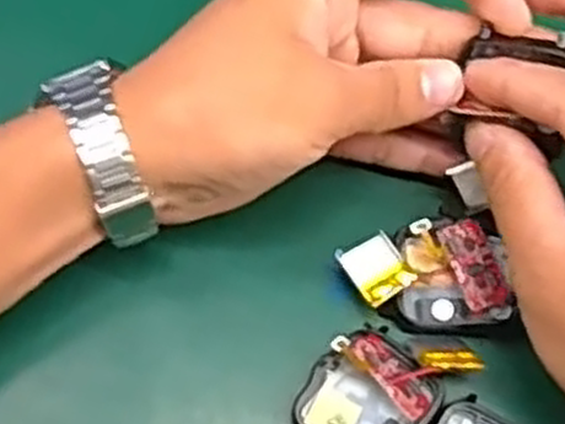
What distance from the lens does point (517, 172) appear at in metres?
0.282

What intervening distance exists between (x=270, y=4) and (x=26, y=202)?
0.094 metres

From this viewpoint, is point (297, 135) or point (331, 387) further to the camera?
point (331, 387)

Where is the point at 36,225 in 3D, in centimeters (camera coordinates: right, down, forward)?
(-7.5, 0.4, 27.5)

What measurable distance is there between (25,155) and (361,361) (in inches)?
4.86

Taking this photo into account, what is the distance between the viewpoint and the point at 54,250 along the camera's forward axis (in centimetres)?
28.1

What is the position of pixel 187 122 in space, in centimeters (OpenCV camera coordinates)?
(-2.8, -2.6, 27.3)

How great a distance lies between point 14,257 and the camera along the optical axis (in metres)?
0.275

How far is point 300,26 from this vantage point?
11.15 inches

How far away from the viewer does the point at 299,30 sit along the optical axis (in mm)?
283

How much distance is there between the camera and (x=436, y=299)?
1.031 ft

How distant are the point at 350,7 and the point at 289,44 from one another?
3.0 cm

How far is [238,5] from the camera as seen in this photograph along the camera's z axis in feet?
0.921

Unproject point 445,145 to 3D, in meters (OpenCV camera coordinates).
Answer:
(0.056, -0.023, 0.324)

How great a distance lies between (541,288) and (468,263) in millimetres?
52

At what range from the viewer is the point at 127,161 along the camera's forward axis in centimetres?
27.2

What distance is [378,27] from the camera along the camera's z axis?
0.998ft

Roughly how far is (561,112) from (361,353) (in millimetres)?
96

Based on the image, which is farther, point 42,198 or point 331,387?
point 331,387

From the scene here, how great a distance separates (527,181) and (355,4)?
0.077 m
